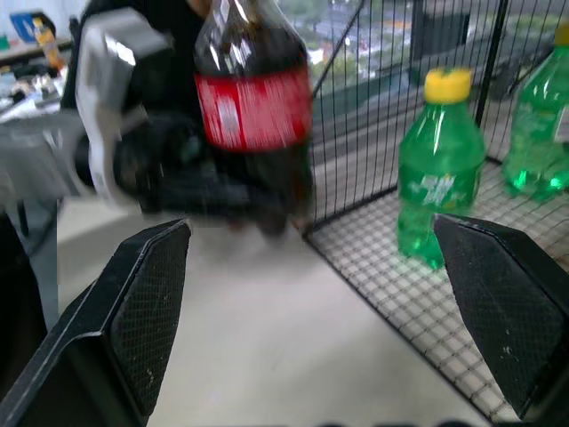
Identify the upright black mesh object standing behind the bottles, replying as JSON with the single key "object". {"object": "wire grid panel"}
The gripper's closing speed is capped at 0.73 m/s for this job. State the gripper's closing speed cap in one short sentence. The gripper's closing speed is capped at 0.73 m/s.
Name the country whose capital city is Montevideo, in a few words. Uruguay
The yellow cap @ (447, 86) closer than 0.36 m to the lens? Yes
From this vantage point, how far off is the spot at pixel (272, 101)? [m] It's 0.185 m away.
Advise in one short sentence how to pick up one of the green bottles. Grip it gently around the middle and keep it upright so the thin plastic isn't crushed.
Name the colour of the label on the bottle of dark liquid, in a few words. Red with some white
